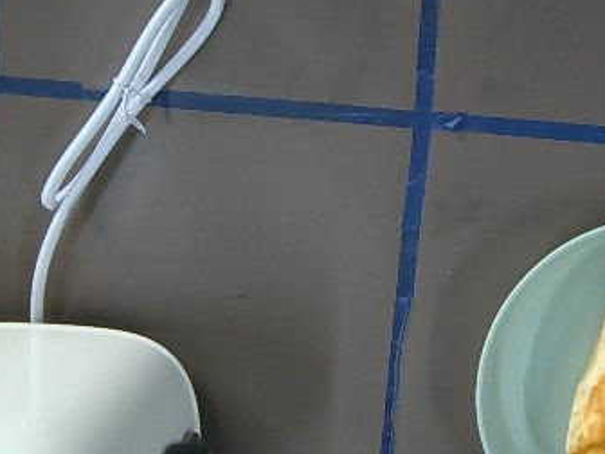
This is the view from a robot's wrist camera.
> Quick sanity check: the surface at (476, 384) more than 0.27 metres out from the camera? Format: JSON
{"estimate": true}
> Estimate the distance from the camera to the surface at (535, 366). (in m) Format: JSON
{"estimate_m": 0.471}
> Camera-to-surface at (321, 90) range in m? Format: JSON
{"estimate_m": 0.466}
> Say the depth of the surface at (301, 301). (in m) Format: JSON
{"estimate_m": 0.488}
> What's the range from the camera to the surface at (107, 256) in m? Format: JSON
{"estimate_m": 0.496}
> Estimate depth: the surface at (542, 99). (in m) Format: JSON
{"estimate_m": 0.452}
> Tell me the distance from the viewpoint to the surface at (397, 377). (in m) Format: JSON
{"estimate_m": 0.489}
